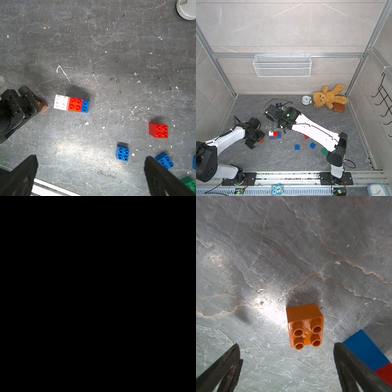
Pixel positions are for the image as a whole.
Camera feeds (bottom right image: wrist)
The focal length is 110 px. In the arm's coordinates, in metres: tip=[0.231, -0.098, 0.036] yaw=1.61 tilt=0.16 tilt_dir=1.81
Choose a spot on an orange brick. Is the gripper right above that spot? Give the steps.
Orange brick: at (305, 327)
Spot straight below the gripper: (284, 328)
Offset right in the picture ≈ 0.017 m
Offset up in the picture ≈ 0.017 m
Picture right, in the arm's axes = (cos(yaw), sin(yaw)) = (cos(1.61), sin(1.61)) = (-0.039, 0.999)
Picture up, in the arm's axes = (-sin(yaw), cos(yaw)) = (-0.999, -0.039)
Move = offset right × picture right + offset up × picture up = 0.017 × (-0.039, 0.999) + 0.017 × (-0.999, -0.039) = (-0.018, 0.016) m
Target = tip + move = (0.231, -0.098) + (-0.018, 0.016) = (0.213, -0.082) m
Distance to move = √((-0.018)² + 0.016²) = 0.024 m
Lined up (within 0.02 m)? 0.024 ≥ 0.02, so no
